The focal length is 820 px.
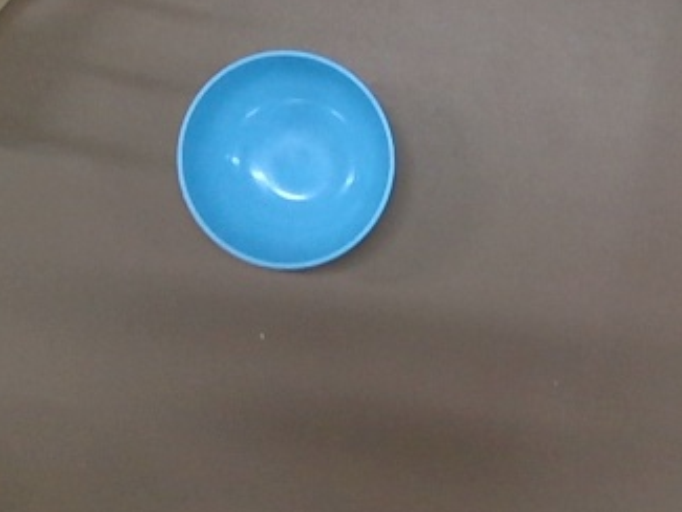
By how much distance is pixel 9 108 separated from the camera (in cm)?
58.2

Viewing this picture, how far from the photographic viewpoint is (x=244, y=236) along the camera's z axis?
544 mm

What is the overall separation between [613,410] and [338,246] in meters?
0.23

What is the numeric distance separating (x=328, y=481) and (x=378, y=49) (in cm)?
30.4

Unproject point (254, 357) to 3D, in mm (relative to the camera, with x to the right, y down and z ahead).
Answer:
(-58, 71, 582)

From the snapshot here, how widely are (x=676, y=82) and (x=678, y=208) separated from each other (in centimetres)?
8.6

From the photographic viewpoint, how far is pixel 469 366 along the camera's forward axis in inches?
22.26

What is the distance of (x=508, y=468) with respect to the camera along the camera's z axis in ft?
1.87

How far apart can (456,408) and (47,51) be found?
37.3cm

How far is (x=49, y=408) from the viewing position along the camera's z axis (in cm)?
60.4

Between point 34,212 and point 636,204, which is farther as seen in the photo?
point 34,212

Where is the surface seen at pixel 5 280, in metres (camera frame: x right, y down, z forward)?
(-0.232, 0.016, 0.597)

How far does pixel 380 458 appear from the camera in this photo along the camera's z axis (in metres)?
0.58

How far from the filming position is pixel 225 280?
57.8 cm

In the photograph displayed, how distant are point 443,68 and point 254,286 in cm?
19.9

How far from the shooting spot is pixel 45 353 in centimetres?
59.9

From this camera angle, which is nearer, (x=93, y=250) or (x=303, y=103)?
(x=303, y=103)

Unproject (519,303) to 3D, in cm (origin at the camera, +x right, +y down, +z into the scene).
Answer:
(12.5, 3.3, 55.7)

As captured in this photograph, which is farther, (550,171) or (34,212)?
(34,212)

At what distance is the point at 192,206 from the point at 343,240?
98 mm

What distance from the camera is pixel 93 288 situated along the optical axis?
590mm
